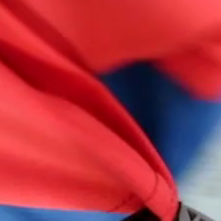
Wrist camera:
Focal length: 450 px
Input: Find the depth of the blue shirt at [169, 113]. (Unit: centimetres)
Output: Looks like 12.6 centimetres.
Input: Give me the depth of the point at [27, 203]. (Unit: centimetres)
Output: I'd say 13.2 centimetres.
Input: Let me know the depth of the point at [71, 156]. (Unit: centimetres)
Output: The point at [71, 156] sits about 12.9 centimetres away.
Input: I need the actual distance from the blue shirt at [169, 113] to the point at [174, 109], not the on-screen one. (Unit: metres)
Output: That's roughly 0.002 metres.
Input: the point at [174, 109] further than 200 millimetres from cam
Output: no
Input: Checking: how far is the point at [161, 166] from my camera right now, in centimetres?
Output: Estimated at 12.5 centimetres.
